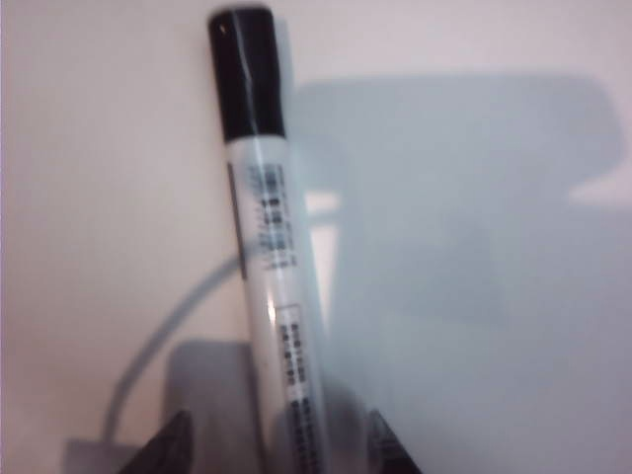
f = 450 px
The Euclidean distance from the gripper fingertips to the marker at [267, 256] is 1.3 in.
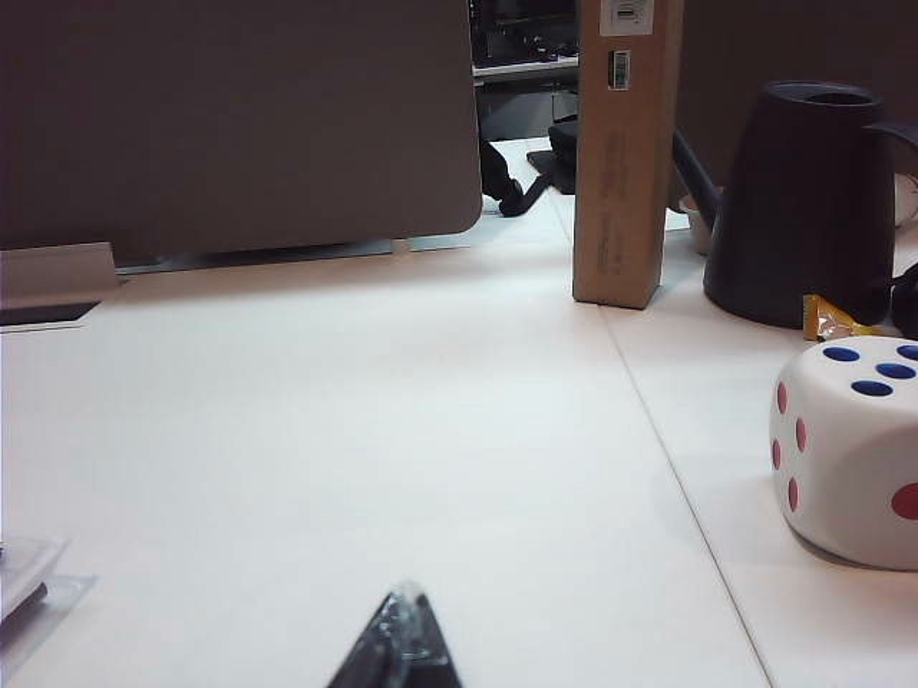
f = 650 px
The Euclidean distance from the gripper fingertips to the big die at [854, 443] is 9.7 in.
